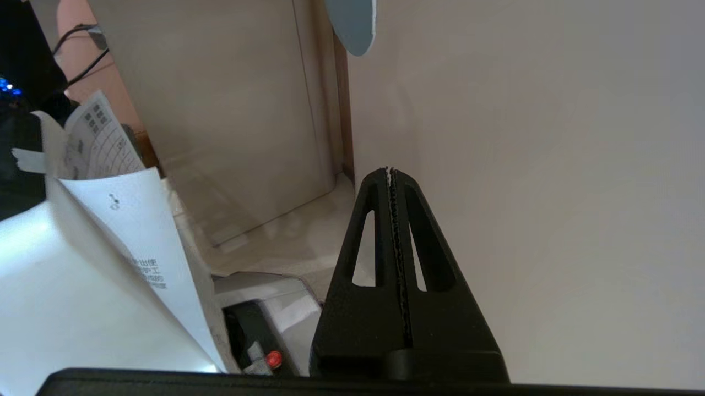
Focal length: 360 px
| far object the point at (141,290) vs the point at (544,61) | the point at (544,61) |
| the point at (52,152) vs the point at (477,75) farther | the point at (477,75) |
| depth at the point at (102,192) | 0.206 m |
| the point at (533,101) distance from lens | 0.339 m |
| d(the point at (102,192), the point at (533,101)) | 0.357 m |
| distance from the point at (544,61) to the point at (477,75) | 0.074 m |
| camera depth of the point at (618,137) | 0.296 m |
